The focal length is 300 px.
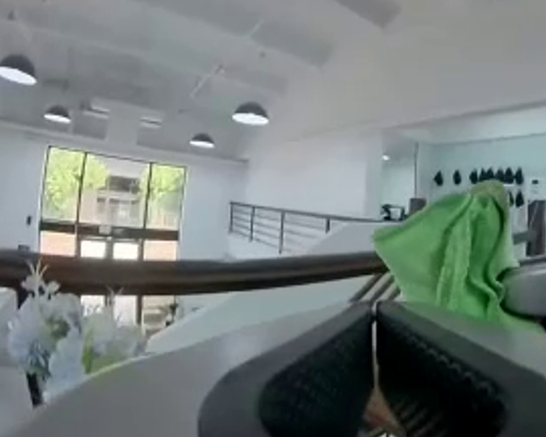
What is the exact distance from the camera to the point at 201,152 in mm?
6581

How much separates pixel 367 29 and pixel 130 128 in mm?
4641

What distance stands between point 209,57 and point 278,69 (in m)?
1.124

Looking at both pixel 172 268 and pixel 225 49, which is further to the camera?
pixel 225 49

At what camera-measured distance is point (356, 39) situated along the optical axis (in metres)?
3.762

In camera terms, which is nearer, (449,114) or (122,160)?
(449,114)

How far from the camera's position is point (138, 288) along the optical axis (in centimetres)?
69.2

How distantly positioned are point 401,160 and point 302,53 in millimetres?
2386

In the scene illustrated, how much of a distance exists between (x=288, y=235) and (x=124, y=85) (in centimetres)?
402.6

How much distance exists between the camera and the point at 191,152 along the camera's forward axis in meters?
6.504

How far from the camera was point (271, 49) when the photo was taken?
4058 millimetres

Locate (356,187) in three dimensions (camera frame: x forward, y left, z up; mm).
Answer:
(4195, -1157, 425)

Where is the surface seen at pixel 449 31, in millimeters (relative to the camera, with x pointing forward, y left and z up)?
(2531, -1830, 2023)

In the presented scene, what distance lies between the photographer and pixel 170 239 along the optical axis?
6.663 meters

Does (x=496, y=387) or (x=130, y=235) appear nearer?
(x=496, y=387)

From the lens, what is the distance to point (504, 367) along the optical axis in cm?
5.7

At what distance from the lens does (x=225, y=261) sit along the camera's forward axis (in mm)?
795

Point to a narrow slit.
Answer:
[379,353]
